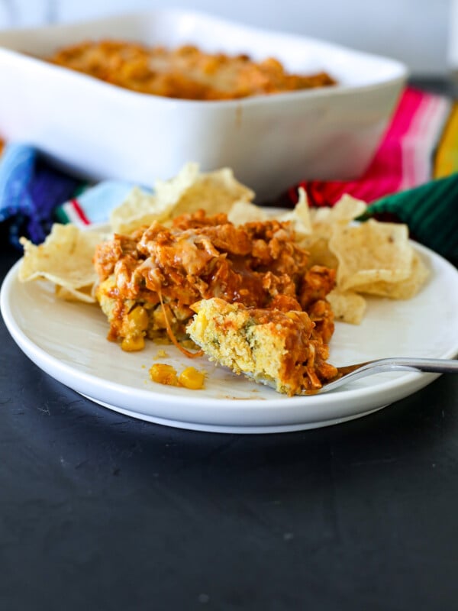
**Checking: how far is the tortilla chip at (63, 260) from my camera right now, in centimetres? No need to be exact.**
62 cm

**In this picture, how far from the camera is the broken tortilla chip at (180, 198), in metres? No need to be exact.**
0.66 m

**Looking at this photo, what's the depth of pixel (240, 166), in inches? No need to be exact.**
29 in

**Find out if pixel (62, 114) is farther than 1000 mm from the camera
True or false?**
false

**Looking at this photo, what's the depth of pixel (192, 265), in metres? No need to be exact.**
0.56 m

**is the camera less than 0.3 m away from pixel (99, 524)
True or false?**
false

